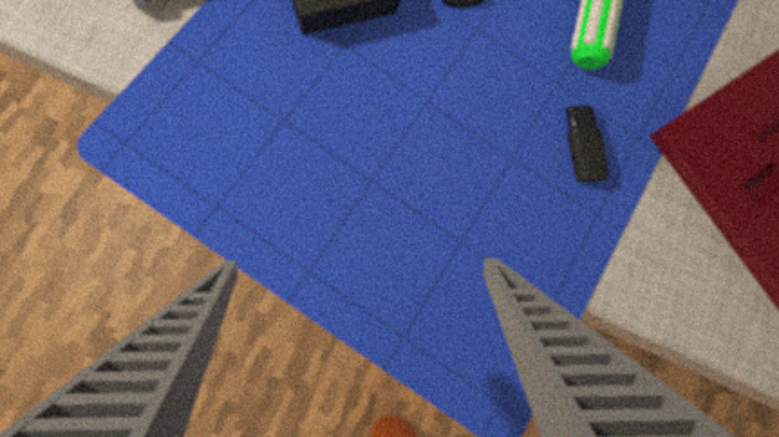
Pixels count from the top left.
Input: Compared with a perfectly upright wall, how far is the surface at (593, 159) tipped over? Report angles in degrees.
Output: 90°.
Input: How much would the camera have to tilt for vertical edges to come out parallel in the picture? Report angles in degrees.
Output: 77°.
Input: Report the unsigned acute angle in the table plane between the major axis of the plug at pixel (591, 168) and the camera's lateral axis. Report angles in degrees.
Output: 85°.
